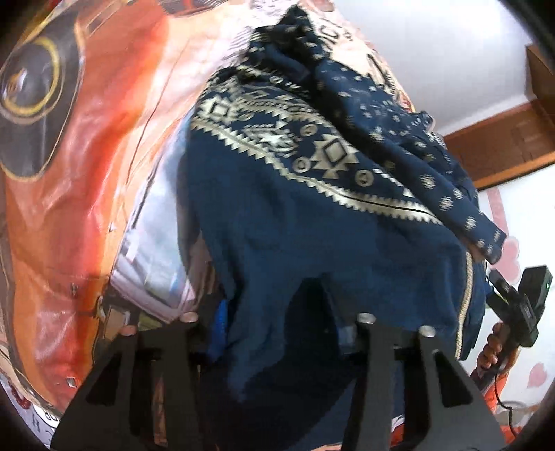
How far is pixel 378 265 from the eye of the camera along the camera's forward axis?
0.418 feet

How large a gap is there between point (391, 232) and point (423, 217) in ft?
0.085

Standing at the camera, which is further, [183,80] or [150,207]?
[183,80]

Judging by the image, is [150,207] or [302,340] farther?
[150,207]

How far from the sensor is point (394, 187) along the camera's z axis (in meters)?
0.130

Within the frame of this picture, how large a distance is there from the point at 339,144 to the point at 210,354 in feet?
0.498

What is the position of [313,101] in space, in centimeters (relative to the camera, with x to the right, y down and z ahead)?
(3.9, -13.4, 20.4)

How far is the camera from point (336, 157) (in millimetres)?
146

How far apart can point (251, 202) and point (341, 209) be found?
59mm

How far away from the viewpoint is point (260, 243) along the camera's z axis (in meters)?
0.125

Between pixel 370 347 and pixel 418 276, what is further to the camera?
pixel 418 276

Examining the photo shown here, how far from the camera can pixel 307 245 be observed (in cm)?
12.9

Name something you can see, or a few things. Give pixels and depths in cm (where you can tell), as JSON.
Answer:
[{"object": "printed bed blanket", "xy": [86, 155]}, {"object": "large navy garment", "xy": [295, 225], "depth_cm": 13.1}]

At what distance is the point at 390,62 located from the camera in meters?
1.161

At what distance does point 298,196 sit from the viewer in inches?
5.34

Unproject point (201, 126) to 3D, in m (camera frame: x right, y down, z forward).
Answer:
(-0.060, -0.076, 0.147)

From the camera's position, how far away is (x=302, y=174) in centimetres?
14.5

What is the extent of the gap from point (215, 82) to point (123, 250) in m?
0.174
